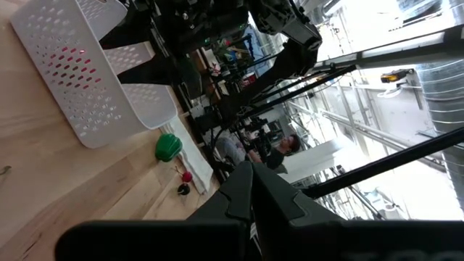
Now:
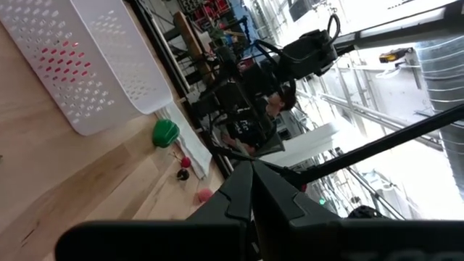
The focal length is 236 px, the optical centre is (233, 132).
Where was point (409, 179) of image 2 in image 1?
[412, 200]
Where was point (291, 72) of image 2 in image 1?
moved
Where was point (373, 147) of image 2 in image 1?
[375, 167]
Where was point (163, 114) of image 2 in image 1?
[167, 128]
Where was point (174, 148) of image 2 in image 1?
[176, 162]
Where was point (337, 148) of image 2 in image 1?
[339, 166]
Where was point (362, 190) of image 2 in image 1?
[364, 210]
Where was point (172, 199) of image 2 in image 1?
[173, 214]
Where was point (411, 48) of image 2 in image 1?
[412, 70]
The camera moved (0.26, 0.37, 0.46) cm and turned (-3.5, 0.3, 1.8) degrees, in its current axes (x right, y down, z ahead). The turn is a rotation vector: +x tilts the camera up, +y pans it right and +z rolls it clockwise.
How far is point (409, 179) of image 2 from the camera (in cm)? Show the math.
In image 1: (412, 200)
Lens distortion: small
Without the rotation = (412, 200) rotated by (3.5, -0.3, -1.8) degrees = (409, 179)
Disparity in x = 409 − 409 = 0 px, too small to triangulate
Depth by eye ≈ 357.5 cm
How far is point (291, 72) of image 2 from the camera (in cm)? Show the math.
In image 1: it moved, so can't triangulate
Depth by eye ≈ 44.0 cm
